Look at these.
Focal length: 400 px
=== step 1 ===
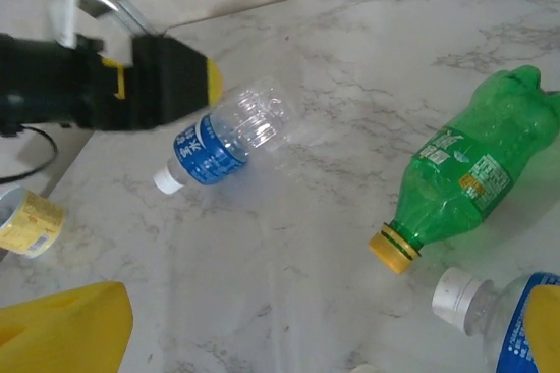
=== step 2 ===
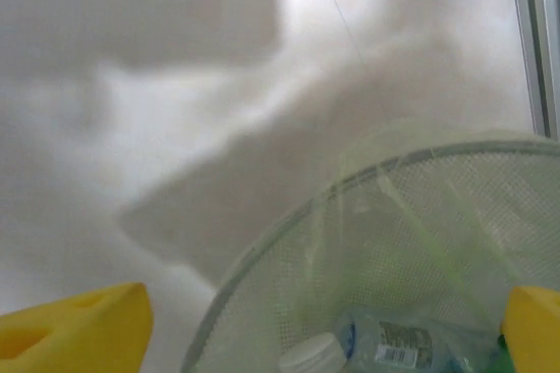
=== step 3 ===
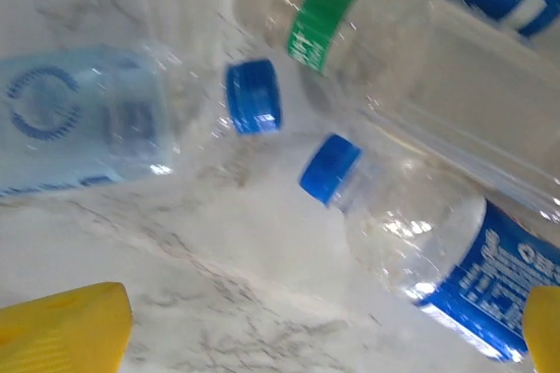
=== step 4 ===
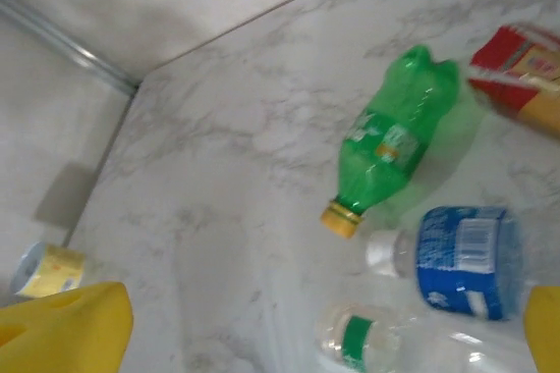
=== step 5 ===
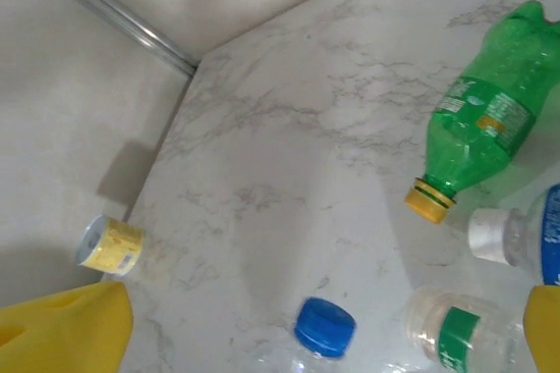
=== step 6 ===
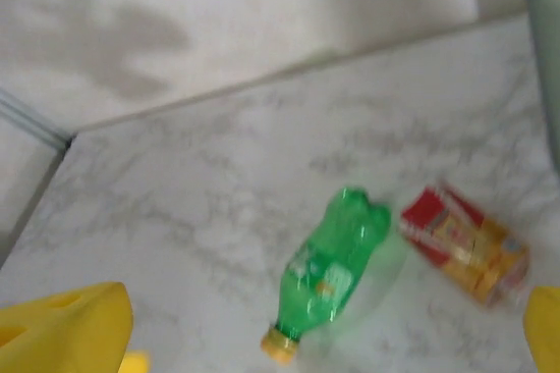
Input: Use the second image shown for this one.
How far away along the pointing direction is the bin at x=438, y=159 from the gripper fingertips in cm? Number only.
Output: 16.2
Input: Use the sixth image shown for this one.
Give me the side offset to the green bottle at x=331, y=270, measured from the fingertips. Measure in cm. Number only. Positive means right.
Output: 0.2
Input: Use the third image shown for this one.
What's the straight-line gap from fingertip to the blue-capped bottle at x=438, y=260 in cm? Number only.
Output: 7.6
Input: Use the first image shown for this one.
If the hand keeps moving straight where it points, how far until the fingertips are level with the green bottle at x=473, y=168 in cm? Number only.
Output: 14.8
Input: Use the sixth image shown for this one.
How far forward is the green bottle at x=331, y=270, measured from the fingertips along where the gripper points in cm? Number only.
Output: 19.2
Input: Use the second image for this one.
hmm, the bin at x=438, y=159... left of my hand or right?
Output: right
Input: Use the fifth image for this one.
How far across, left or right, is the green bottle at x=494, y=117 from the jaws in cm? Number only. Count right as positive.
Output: 10.3
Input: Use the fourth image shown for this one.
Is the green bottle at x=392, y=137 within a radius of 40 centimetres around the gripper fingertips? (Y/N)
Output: Y
